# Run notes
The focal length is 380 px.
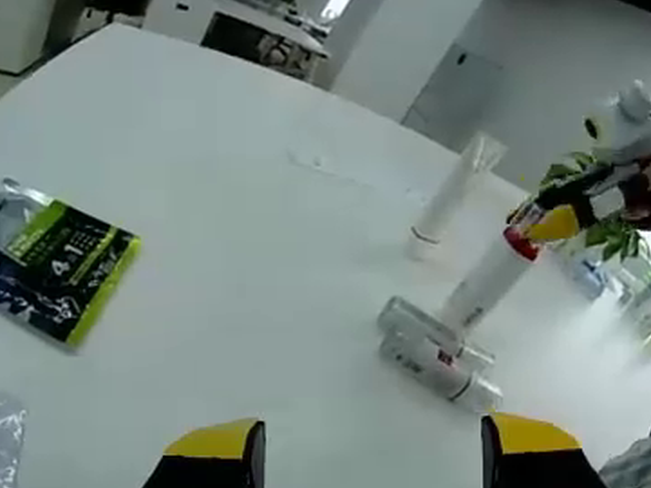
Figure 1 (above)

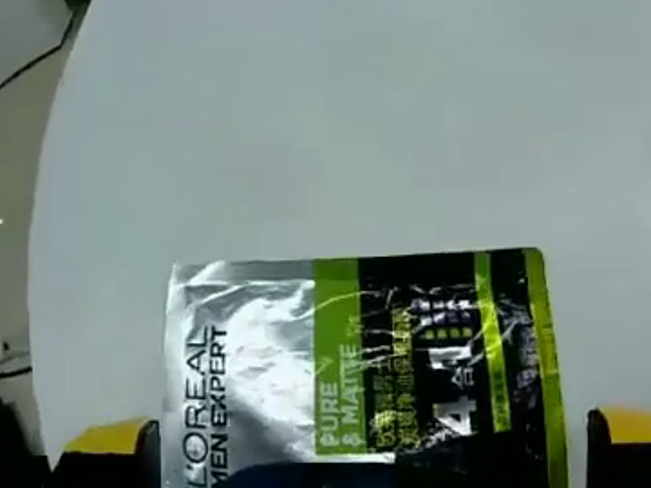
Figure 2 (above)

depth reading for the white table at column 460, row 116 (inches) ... 7.4
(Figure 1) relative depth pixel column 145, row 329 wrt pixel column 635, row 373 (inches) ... -13.2
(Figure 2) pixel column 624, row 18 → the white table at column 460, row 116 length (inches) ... 10.4
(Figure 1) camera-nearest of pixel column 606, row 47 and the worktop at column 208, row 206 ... worktop at column 208, row 206
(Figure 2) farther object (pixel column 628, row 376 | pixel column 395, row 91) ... pixel column 395, row 91
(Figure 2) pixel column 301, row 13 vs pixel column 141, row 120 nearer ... pixel column 141, row 120
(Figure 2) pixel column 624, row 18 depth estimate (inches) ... 9.3
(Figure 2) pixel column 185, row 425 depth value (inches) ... 5.3
